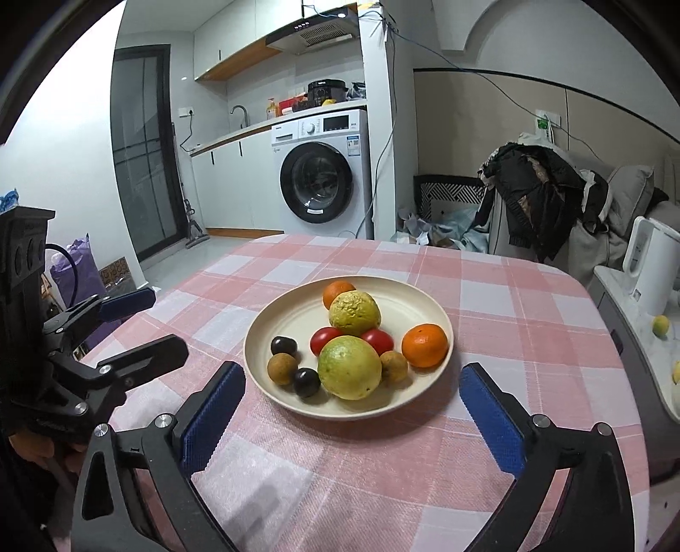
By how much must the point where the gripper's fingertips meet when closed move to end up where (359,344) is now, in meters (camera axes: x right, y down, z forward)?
(0.004, -0.001, 0.055)

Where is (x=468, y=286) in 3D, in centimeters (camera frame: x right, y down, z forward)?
(15.7, -1.1, 32.9)

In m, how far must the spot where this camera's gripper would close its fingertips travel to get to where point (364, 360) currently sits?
0.047

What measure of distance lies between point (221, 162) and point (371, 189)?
1527 mm

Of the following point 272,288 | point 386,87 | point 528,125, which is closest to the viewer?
point 272,288

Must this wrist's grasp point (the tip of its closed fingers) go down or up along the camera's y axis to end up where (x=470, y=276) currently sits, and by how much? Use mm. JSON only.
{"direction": "up", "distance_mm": 63}

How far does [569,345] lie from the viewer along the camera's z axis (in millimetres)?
208

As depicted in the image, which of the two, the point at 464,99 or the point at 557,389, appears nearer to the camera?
the point at 557,389

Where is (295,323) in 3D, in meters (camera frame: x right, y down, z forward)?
(-0.063, 0.032, 0.286)

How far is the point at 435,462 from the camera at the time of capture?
14.3 cm

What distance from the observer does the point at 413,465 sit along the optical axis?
0.144 metres

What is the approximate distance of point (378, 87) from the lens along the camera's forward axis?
1021 millimetres

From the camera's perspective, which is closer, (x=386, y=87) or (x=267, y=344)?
(x=267, y=344)

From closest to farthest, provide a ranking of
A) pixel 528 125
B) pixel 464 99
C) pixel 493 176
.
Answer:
pixel 493 176 < pixel 528 125 < pixel 464 99

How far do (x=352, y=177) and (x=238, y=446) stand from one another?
137.7 centimetres

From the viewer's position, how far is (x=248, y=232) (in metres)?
2.178

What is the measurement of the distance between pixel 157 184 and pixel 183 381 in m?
2.649

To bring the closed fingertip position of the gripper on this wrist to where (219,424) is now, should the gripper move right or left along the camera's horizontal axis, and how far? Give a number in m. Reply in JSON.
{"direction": "left", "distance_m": 0.050}

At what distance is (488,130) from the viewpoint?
1.304 meters

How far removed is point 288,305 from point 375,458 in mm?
198

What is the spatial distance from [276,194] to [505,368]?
192.6cm

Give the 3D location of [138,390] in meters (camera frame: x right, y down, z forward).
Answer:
(-0.238, 0.107, 0.202)

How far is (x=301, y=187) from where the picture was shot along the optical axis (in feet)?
5.048

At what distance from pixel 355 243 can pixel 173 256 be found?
2466 millimetres

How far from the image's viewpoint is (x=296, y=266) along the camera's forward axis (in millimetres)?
431

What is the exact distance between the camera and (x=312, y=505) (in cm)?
12.4

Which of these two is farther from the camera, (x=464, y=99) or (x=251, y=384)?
(x=464, y=99)
